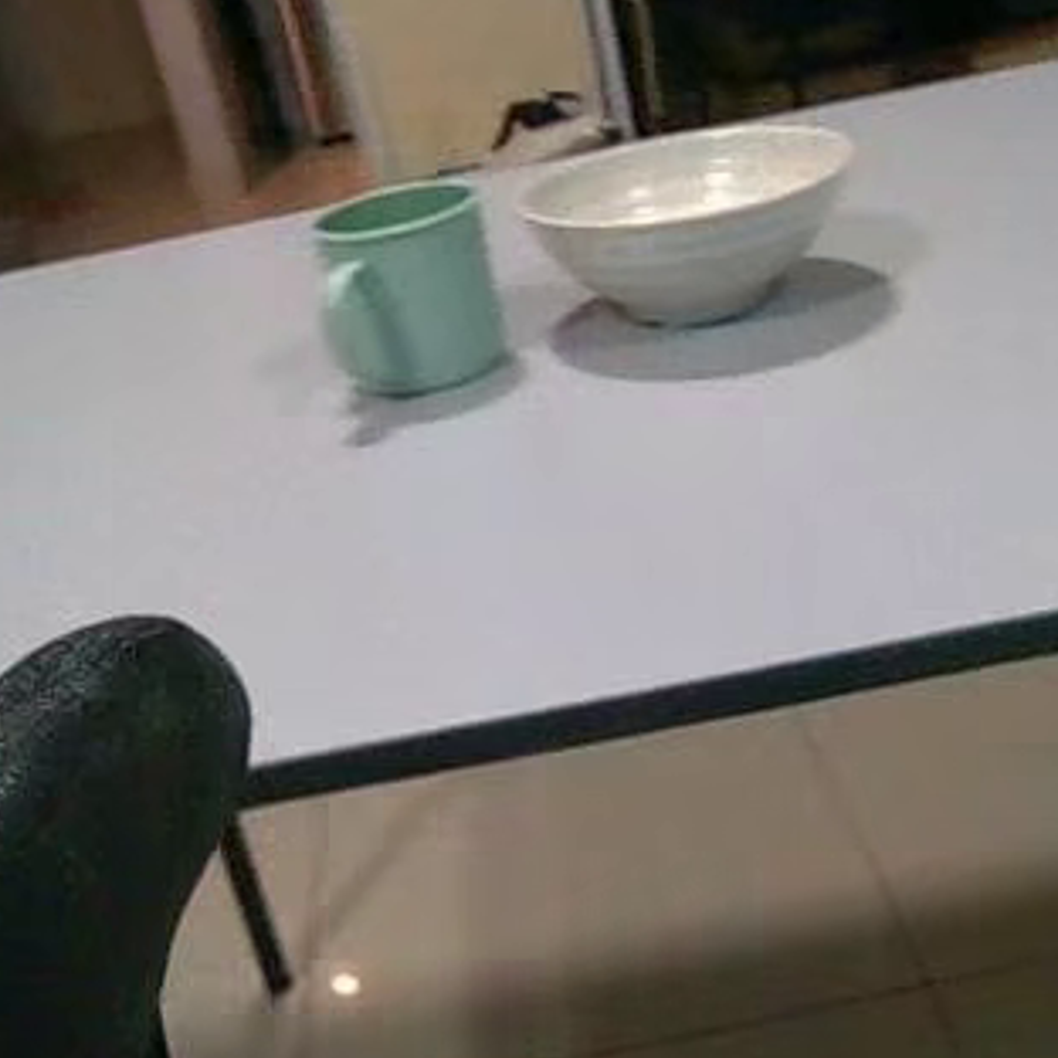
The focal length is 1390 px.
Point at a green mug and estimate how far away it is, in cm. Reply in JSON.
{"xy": [415, 306], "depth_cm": 57.9}
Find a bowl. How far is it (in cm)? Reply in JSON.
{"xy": [686, 225], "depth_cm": 55.4}
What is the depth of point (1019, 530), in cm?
40.9
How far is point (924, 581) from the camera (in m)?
0.394
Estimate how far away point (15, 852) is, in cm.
6.8
